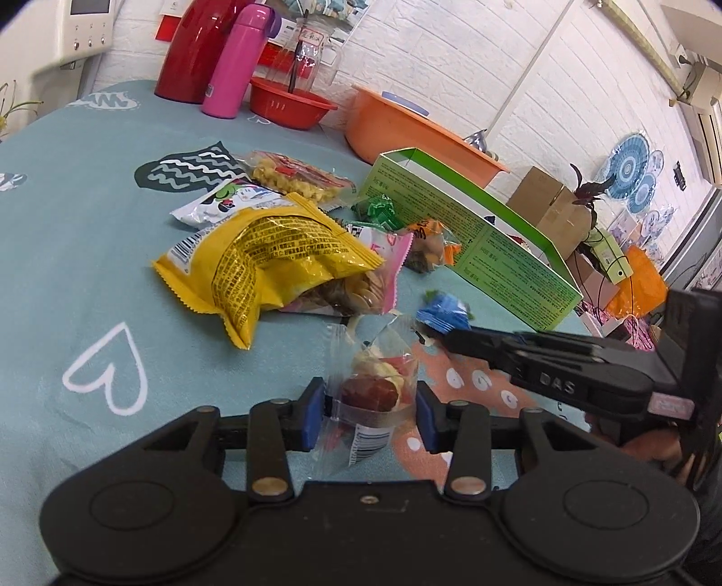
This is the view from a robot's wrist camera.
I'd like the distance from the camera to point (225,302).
142 millimeters.
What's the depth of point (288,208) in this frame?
169 millimeters.
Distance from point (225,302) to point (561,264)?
446 millimeters.
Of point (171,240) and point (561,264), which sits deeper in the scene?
Point (561,264).
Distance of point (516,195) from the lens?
931 millimeters.
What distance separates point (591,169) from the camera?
927 millimeters.
